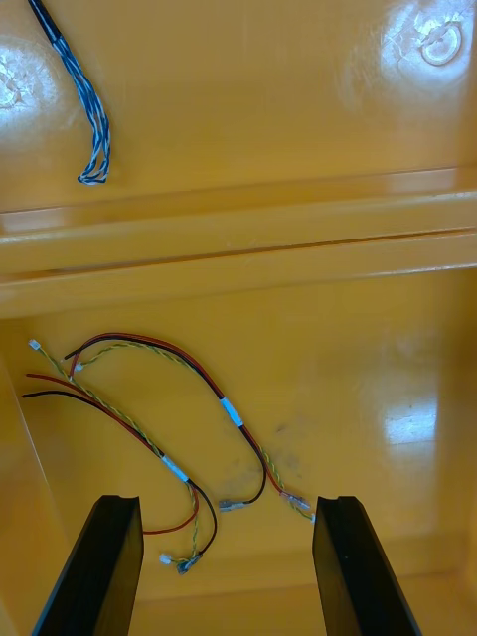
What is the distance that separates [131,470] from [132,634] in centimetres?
14.0

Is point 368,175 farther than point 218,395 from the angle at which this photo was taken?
No

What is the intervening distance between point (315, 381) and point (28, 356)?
173 millimetres

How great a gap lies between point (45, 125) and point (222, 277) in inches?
4.74

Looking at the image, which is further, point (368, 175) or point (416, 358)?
point (416, 358)

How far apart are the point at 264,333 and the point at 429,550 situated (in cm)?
23.1

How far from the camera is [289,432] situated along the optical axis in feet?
0.841

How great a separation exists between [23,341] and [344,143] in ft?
0.675

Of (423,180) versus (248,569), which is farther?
(248,569)

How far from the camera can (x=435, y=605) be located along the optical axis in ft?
0.974

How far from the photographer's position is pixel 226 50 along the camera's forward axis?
17.8 centimetres

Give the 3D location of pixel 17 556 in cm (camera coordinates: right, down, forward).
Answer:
(-12.6, 14.1, 23.0)

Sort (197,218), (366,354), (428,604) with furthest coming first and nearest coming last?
(428,604) > (366,354) > (197,218)

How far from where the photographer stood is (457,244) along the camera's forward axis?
0.490 ft

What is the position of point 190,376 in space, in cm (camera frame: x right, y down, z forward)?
(-2.4, 3.5, 23.8)

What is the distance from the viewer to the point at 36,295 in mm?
150

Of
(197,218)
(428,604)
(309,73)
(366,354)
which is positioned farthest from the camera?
(428,604)

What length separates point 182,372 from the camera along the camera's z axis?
9.33 inches

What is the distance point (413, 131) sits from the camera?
0.639 ft

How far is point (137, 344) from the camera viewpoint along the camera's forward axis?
22.9 centimetres

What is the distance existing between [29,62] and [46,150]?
0.037 metres

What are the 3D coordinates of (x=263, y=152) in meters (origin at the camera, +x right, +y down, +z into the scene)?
(0.017, -0.082, 0.194)

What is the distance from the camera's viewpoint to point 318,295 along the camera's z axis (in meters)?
0.223
